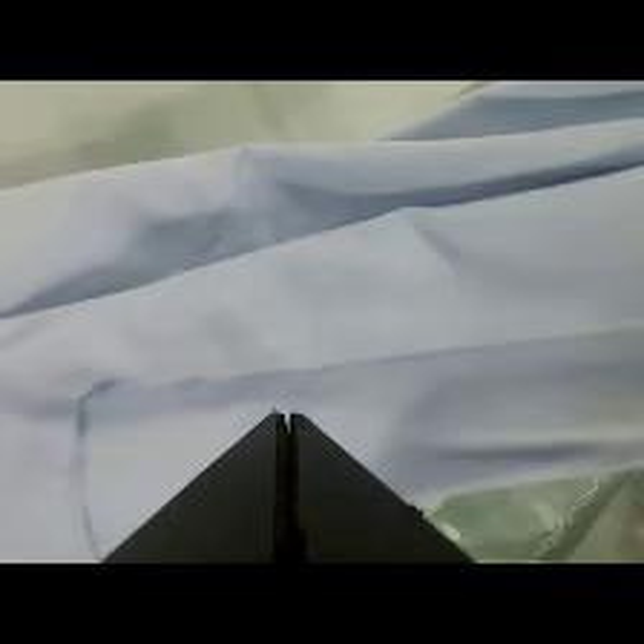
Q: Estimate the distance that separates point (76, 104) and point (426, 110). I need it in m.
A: 0.18 m
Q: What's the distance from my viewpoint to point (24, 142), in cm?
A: 27 cm
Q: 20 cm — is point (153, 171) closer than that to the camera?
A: no
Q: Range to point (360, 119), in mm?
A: 341 mm
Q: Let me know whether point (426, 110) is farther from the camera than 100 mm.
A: yes
